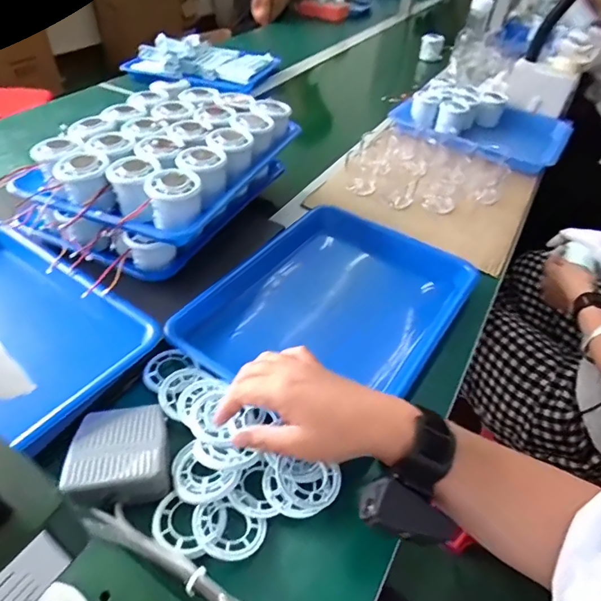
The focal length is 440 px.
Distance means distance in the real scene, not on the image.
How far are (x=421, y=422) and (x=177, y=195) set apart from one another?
0.327 metres

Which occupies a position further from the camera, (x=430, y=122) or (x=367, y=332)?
(x=430, y=122)

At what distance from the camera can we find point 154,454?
14.45 inches

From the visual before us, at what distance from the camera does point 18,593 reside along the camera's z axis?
0.437 feet

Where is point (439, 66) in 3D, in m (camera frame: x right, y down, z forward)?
(0.397, -0.668, 1.272)

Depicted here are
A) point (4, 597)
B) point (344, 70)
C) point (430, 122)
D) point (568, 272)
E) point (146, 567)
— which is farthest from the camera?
point (344, 70)

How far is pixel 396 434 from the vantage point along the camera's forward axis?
319mm

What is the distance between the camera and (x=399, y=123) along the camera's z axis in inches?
34.66

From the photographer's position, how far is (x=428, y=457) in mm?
318

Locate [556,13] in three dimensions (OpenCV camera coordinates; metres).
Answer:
(0.590, -0.661, 1.026)

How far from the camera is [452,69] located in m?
1.039

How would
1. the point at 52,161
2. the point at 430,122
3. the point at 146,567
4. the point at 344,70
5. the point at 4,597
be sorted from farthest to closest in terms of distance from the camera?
the point at 344,70 > the point at 430,122 > the point at 52,161 > the point at 146,567 > the point at 4,597

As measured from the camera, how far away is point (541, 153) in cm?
101.2

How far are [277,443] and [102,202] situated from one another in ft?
1.153

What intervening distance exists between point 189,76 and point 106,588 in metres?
1.107

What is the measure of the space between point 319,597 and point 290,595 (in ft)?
0.077

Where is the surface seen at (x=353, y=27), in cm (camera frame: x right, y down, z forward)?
(21.8, -111.6, 181.7)

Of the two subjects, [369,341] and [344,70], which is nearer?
[369,341]

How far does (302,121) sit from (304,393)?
1.966m

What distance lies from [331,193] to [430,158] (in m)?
0.204

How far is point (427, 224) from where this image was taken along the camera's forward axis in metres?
0.721

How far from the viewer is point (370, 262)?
2.271 feet

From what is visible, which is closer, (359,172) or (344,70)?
(359,172)
